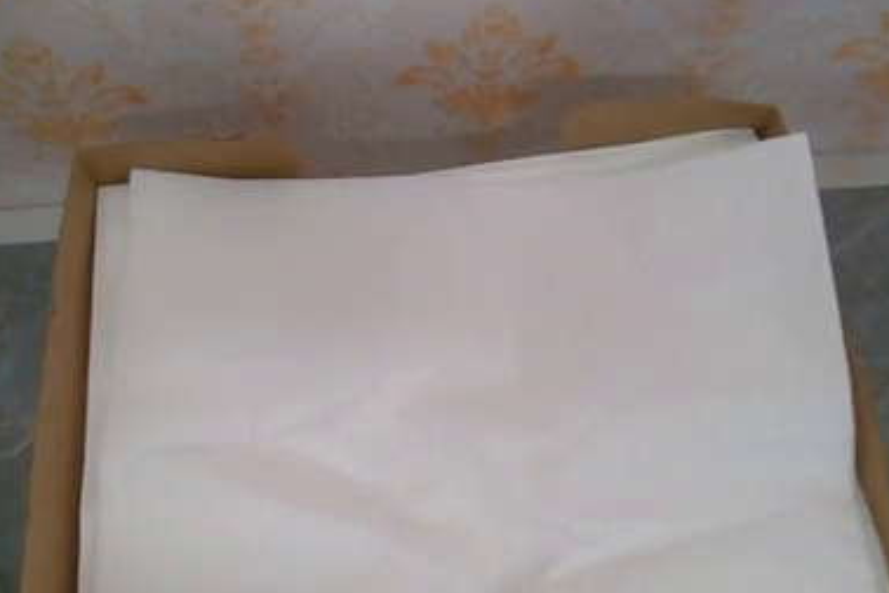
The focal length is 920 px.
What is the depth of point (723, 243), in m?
0.254
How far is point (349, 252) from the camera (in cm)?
26.9
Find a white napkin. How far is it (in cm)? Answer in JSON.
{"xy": [471, 457], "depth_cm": 24.4}
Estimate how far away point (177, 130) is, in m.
0.314
